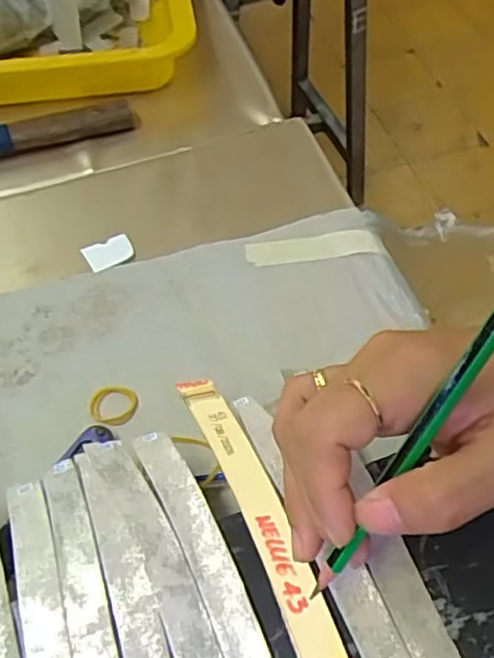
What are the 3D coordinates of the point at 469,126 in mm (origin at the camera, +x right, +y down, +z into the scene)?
(526, -472, 1703)

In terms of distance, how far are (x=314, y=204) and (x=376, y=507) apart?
1.033ft

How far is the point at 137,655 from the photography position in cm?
25.9

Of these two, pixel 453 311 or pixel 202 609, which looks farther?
pixel 453 311

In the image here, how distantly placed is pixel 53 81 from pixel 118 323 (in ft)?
0.76

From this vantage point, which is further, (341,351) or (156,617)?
(341,351)

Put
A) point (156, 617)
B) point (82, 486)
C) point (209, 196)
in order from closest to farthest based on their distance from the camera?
point (156, 617)
point (82, 486)
point (209, 196)

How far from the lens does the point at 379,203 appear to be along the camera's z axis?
1546 millimetres

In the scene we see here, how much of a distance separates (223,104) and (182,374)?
26.3 centimetres

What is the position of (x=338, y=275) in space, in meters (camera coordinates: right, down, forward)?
(0.058, -0.033, 0.439)

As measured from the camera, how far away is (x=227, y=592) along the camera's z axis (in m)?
0.27

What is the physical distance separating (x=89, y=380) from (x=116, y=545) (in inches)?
5.10

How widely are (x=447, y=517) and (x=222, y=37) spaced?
52.7 cm

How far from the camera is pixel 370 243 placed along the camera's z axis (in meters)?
0.46

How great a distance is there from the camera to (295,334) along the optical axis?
0.42 m

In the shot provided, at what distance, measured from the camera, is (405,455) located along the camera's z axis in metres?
0.22

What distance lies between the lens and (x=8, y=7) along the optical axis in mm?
561

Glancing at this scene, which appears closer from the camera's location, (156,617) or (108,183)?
(156,617)

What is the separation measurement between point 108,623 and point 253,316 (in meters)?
0.21

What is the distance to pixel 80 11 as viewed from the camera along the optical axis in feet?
1.94

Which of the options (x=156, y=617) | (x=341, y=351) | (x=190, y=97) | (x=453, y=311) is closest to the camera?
(x=156, y=617)

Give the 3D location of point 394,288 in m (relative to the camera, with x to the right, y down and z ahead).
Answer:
(0.092, -0.024, 0.433)

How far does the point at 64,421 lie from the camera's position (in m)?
0.38
